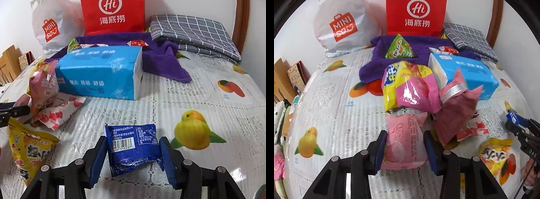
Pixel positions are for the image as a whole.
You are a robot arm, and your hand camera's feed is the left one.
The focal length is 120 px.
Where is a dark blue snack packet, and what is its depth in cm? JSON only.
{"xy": [133, 147], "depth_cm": 10.3}
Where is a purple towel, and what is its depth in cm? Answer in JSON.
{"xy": [162, 61], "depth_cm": 21.1}
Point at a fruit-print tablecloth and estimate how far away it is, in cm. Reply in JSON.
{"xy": [219, 96], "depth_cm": 18.2}
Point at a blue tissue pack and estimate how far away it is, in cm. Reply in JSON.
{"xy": [100, 73], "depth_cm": 15.7}
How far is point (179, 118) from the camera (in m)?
0.155
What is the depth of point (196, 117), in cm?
15.5
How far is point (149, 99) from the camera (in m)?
0.184
